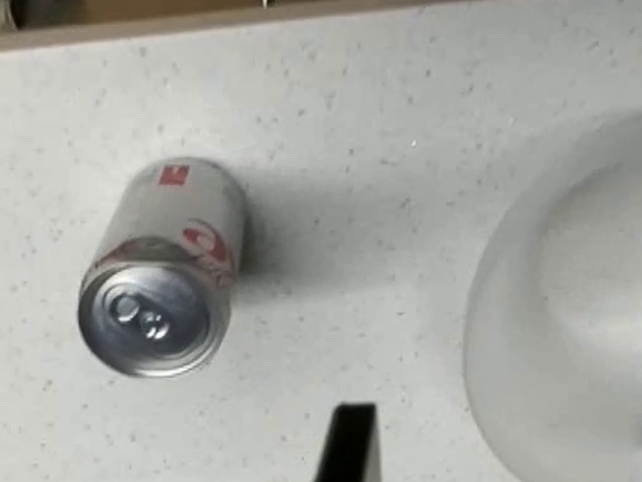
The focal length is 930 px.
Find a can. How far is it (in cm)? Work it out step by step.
Location: (155, 289)
Edges: (95, 255), (234, 280)
Apparent size = √((234 − 95)² + (280 − 255)²) = 141 px
Actual size ≈ 5.2 cm
Depth = focal length × actual size ÷ apparent size = 930 × 5.2 ÷ 141 = 34.3 cm
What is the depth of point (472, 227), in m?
0.462
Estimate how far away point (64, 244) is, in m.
0.444
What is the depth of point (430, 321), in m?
0.487
